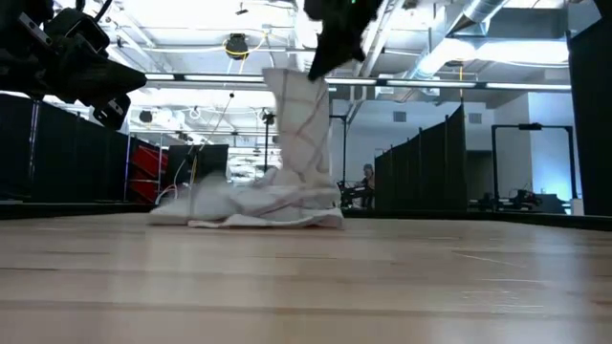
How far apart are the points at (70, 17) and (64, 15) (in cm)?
0.8
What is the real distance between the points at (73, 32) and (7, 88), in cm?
10.3
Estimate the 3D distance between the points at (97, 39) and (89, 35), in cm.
1.1
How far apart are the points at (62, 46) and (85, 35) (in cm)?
6.2
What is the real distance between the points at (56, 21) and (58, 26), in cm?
0.9
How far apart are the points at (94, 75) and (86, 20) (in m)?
0.092
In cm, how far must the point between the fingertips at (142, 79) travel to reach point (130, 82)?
1.3
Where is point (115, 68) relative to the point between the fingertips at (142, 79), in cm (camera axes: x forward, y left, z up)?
-0.8, 2.7, 1.1
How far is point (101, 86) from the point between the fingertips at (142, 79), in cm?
4.3
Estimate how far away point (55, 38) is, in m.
0.356
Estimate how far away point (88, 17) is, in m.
0.385
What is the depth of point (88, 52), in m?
0.357
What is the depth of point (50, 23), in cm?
37.2
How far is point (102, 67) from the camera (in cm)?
35.8
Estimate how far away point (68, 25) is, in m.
0.370
